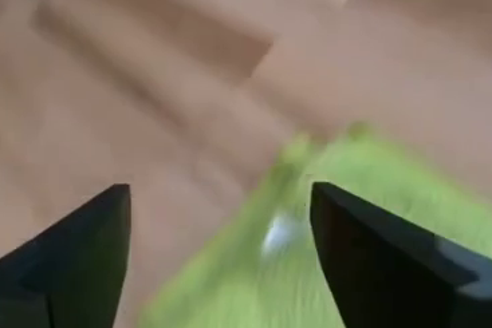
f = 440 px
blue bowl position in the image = not visible
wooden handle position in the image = no wooden handle in this image
